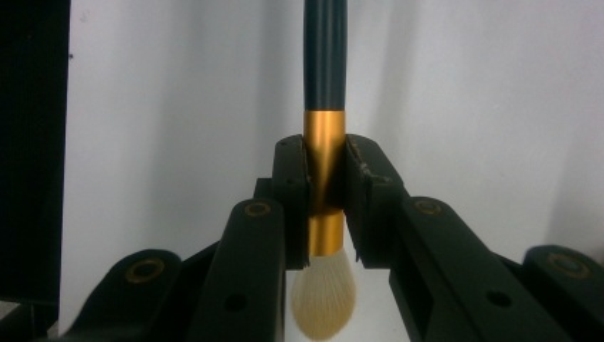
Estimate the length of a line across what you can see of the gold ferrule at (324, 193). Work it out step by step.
Actual size ≈ 4.4 cm
Edges: (324, 111), (324, 255)
Size in the image = 255 - 111 = 144 px
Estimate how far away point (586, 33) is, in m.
0.153
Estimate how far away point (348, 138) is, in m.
0.093
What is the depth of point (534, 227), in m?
0.164
